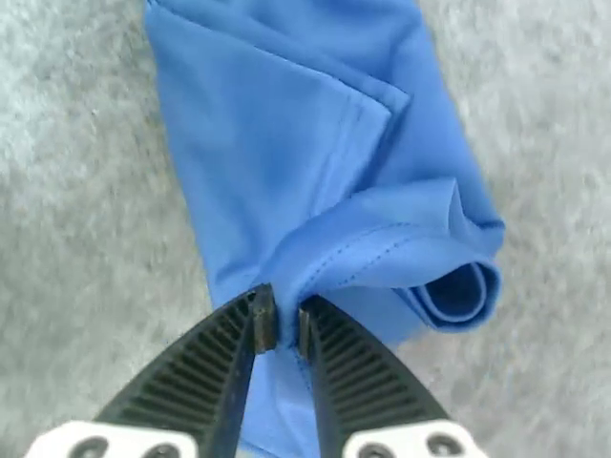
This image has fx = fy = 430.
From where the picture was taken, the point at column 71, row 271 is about 20.9 centimetres away.
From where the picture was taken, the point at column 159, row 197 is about 20.3 centimetres away.
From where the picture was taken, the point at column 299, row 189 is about 18.8 centimetres away.
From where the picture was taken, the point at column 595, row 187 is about 21.8 centimetres away.
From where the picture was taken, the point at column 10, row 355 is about 21.8 centimetres away.
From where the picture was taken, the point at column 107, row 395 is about 23.0 centimetres away.
